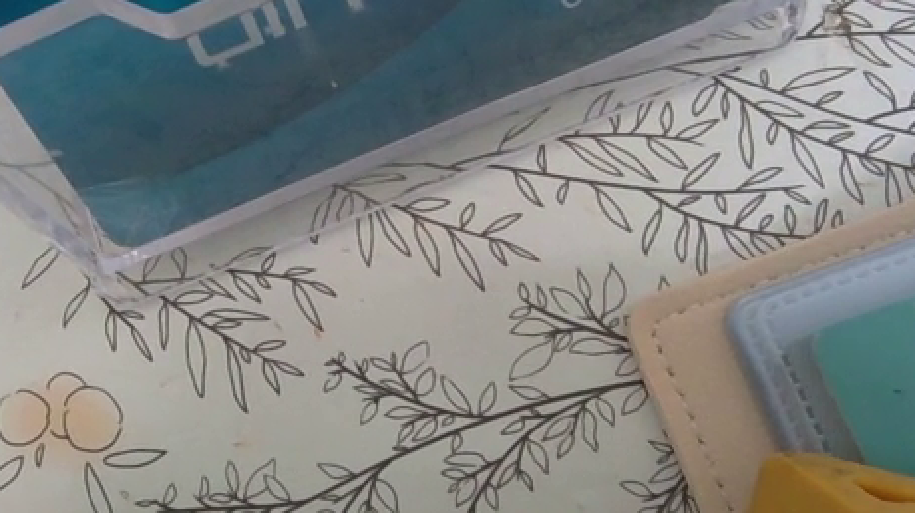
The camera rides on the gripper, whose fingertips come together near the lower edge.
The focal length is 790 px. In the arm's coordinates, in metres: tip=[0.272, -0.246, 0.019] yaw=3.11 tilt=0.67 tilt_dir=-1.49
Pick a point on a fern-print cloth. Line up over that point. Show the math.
Fern-print cloth: at (420, 480)
Where the gripper would land: (375, 486)
Gap right in the image ≈ 0.006 m
Gap up in the image ≈ 0.000 m
Image right, in the arm's axes = (cos(yaw), sin(yaw)) = (cos(3.11), sin(3.11)) = (-1.000, 0.032)
Image up, in the arm's axes = (-sin(yaw), cos(yaw)) = (-0.032, -1.000)
Move = gap right · image right + gap up · image up = 0.006 · (-1.000, 0.032) + 0.000 · (-0.032, -1.000) = (-0.006, 0.000) m
Goal = tip + move = (0.272, -0.246) + (-0.006, 0.000) = (0.266, -0.246) m
Length of the move = √((-0.006)² + 0.000²) = 0.006 m
Lined up before moving (within 0.02 m)? 0.006 < 0.02, so yes
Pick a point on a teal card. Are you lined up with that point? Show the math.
Teal card: at (910, 366)
Where the gripper would land: (375, 486)
Gap right in the image ≈ 0.066 m
Gap up in the image ≈ 0.014 m
Image right, in the arm's axes = (cos(yaw), sin(yaw)) = (cos(3.11), sin(3.11)) = (-1.000, 0.032)
Image up, in the arm's axes = (-sin(yaw), cos(yaw)) = (-0.032, -1.000)
Move = gap right · image right + gap up · image up = 0.066 · (-1.000, 0.032) + 0.014 · (-0.032, -1.000) = (-0.066, -0.012) m
Goal = tip + move = (0.272, -0.246) + (-0.066, -0.012) = (0.206, -0.258) m
Length of the move = √((-0.066)² + (-0.012)²) = 0.067 m
Lined up (within 0.02 m)? 0.067 ≥ 0.02, so no
